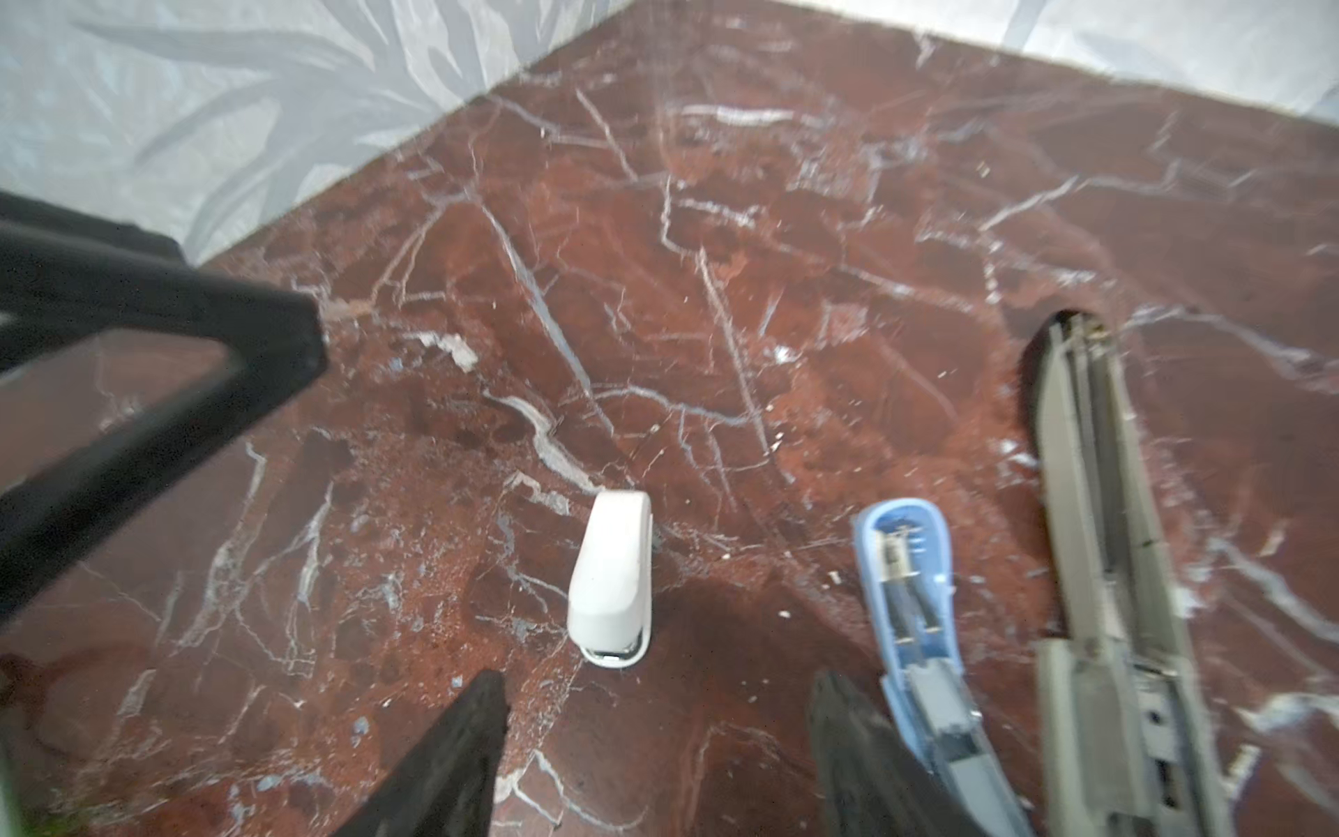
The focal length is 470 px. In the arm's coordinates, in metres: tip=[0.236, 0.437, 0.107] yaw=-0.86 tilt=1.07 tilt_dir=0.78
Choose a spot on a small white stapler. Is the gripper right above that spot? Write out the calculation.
Small white stapler: pixel (612, 586)
Where the gripper would land: (678, 723)
Offset right in the picture ~ -0.019 m
Offset up in the picture ~ 0.036 m
Picture right, in the arm's axes = (cos(yaw), sin(yaw)) = (cos(-0.86), sin(-0.86)) = (0.652, -0.758)
Picture up, in the arm's axes = (-sin(yaw), cos(yaw)) = (0.758, 0.652)
Move = offset right * picture right + offset up * picture up = -0.019 * (0.652, -0.758) + 0.036 * (0.758, 0.652) = (0.015, 0.038) m
Goal = tip + move = (0.236, 0.437) + (0.015, 0.038) = (0.251, 0.475) m
Distance to move = sqrt(0.015**2 + 0.038**2) = 0.041 m
Lined up (within 0.02 m)? 0.041 >= 0.02, so no
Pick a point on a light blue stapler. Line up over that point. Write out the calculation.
Light blue stapler: pixel (912, 602)
Where the gripper would land: (678, 723)
Offset right in the picture ~ 0.084 m
Offset up in the picture ~ 0.032 m
Picture right, in the arm's axes = (cos(yaw), sin(yaw)) = (cos(-0.86), sin(-0.86)) = (0.652, -0.758)
Picture up, in the arm's axes = (-sin(yaw), cos(yaw)) = (0.758, 0.652)
Move = offset right * picture right + offset up * picture up = 0.084 * (0.652, -0.758) + 0.032 * (0.758, 0.652) = (0.079, -0.043) m
Goal = tip + move = (0.236, 0.437) + (0.079, -0.043) = (0.315, 0.394) m
Distance to move = sqrt(0.079**2 + (-0.043)**2) = 0.090 m
Lined up before the move (within 0.02 m)? 0.090 >= 0.02, so no
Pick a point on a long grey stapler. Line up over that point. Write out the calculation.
Long grey stapler: pixel (1100, 508)
Where the gripper would land: (678, 723)
Offset right in the picture ~ 0.159 m
Offset up in the picture ~ 0.060 m
Picture right, in the arm's axes = (cos(yaw), sin(yaw)) = (cos(-0.86), sin(-0.86)) = (0.652, -0.758)
Picture up, in the arm's axes = (-sin(yaw), cos(yaw)) = (0.758, 0.652)
Move = offset right * picture right + offset up * picture up = 0.159 * (0.652, -0.758) + 0.060 * (0.758, 0.652) = (0.149, -0.081) m
Goal = tip + move = (0.236, 0.437) + (0.149, -0.081) = (0.385, 0.356) m
Distance to move = sqrt(0.149**2 + (-0.081)**2) = 0.170 m
Lined up before the move (within 0.02 m)? 0.170 >= 0.02, so no
